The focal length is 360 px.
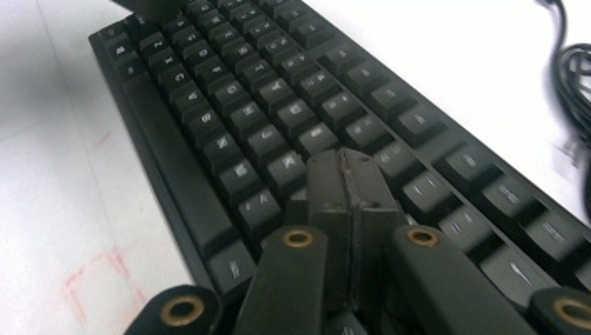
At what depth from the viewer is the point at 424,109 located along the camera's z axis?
0.520ft

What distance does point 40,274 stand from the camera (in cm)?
16.5

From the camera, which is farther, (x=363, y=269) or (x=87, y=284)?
(x=87, y=284)

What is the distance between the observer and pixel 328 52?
0.640 ft

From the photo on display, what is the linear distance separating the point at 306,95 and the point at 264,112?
0.88 inches

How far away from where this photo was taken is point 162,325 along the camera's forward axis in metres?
0.055

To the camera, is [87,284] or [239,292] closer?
[239,292]

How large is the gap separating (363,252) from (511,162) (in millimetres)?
121

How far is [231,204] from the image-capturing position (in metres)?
0.152

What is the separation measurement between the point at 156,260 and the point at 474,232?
0.130m

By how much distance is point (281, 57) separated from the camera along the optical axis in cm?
19.5

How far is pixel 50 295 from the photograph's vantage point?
6.24 inches

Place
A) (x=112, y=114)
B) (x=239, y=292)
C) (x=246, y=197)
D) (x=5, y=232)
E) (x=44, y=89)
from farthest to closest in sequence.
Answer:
(x=44, y=89), (x=112, y=114), (x=5, y=232), (x=246, y=197), (x=239, y=292)

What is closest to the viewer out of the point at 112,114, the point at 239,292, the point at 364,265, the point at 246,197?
the point at 364,265

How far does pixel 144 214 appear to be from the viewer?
17.5cm

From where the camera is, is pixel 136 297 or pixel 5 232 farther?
pixel 5 232

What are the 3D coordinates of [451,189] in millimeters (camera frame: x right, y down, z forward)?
(60, 8, 138)

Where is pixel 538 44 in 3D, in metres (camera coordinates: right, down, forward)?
(0.141, -0.072, 0.204)

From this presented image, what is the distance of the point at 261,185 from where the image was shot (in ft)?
0.501

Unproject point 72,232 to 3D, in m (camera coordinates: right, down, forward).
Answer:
(-0.106, 0.031, 0.175)

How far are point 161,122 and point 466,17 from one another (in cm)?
19.5

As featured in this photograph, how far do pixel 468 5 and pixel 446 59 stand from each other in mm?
55

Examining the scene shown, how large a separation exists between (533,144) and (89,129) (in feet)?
0.780
